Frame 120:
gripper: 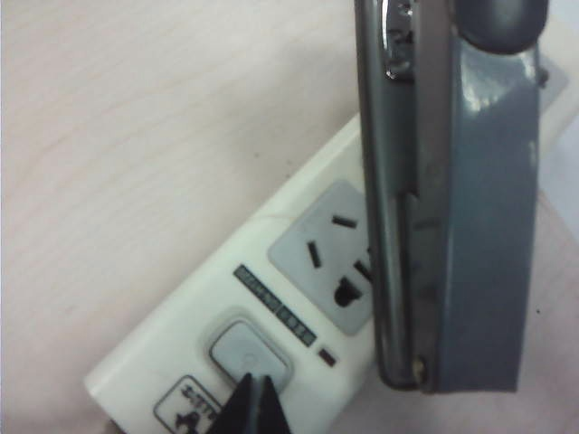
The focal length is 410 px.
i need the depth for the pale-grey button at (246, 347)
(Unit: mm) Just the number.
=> 109
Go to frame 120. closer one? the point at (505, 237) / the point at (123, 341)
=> point at (505, 237)
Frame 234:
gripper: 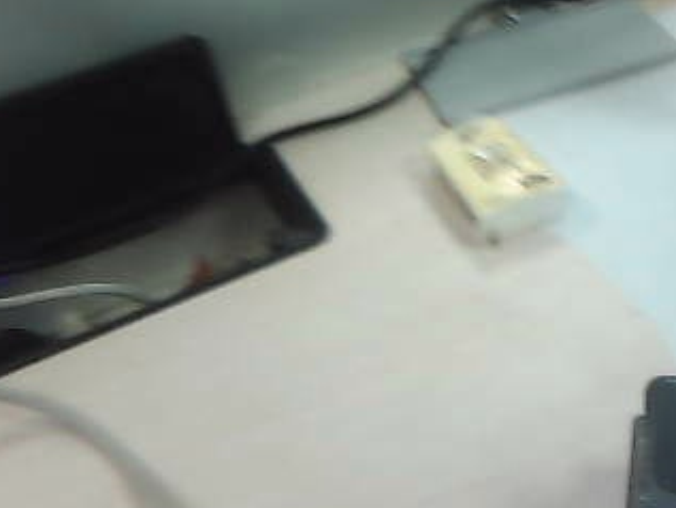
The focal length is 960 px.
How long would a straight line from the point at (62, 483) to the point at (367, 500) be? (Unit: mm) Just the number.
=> 151
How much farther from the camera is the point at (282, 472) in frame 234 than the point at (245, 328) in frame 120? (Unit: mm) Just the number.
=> 365
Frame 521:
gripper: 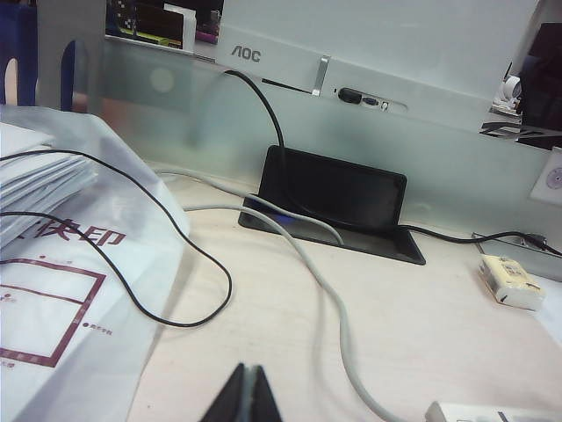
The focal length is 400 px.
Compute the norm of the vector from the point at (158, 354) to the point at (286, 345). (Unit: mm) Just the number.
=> 107
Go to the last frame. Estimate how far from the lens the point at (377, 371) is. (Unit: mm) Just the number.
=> 347
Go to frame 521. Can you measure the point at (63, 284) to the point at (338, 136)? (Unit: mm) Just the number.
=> 438
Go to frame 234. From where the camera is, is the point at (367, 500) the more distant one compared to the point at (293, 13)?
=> no
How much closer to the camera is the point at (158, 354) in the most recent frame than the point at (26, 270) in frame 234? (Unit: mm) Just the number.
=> 289
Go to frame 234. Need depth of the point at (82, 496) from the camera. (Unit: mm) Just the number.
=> 481
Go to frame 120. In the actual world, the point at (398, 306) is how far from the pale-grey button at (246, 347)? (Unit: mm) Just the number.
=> 41
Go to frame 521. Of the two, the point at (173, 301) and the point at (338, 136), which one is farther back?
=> point at (338, 136)
